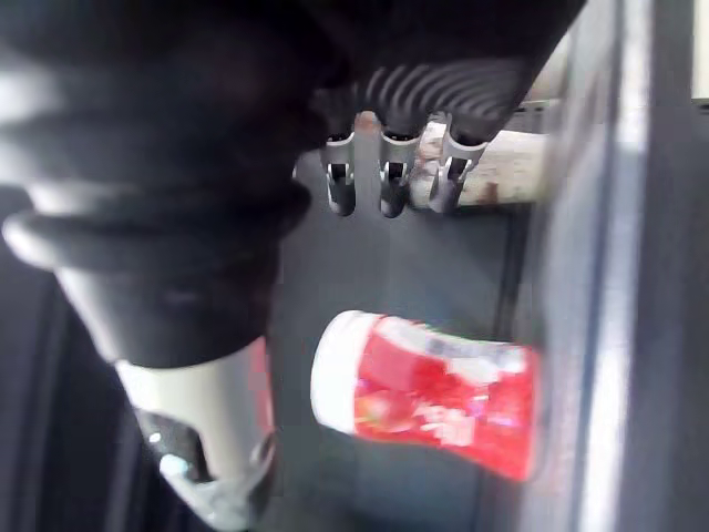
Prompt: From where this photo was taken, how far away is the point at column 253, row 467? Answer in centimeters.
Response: I'd estimate 7.7 centimeters.

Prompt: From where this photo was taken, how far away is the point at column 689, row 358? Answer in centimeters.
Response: I'd estimate 8.2 centimeters.

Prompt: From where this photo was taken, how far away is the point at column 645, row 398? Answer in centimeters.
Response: I'd estimate 8.4 centimeters.

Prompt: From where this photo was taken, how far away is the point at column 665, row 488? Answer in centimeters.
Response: I'd estimate 8.0 centimeters.

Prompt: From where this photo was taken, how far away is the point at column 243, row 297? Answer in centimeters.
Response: I'd estimate 6.2 centimeters.

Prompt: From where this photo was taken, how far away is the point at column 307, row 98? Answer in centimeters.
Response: I'd estimate 5.4 centimeters.

